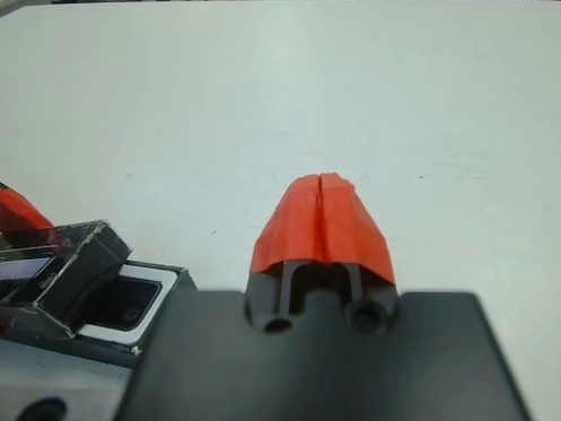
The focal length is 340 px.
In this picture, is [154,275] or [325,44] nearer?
[154,275]

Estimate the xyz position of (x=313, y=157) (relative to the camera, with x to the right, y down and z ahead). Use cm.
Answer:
(2.6, -4.2, 26.9)

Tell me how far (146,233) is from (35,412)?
11.0cm

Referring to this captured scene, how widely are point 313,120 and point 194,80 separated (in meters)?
0.168

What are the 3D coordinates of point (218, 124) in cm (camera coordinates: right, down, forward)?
(-5.7, -8.0, 32.3)

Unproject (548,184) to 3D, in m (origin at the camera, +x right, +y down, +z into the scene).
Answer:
(0.181, -0.018, 0.209)

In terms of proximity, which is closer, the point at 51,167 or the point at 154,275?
the point at 154,275

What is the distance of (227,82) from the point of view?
0.380 metres

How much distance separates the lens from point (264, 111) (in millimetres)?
329

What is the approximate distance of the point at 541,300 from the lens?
0.520 ft

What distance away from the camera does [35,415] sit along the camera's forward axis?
0.167 m

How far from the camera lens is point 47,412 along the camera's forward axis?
0.167 m

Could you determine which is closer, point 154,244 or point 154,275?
point 154,275

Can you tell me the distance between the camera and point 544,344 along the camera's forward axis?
145 mm

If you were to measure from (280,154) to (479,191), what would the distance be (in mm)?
151

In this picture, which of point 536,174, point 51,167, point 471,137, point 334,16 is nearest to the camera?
point 536,174

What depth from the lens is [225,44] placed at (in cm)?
46.0

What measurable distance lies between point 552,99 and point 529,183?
0.402ft

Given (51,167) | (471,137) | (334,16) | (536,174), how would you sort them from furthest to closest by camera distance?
(334,16), (51,167), (471,137), (536,174)

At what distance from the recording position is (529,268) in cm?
17.2

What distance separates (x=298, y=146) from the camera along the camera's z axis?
0.923 feet

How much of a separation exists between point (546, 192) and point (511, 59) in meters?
0.208

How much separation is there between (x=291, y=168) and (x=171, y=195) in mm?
93
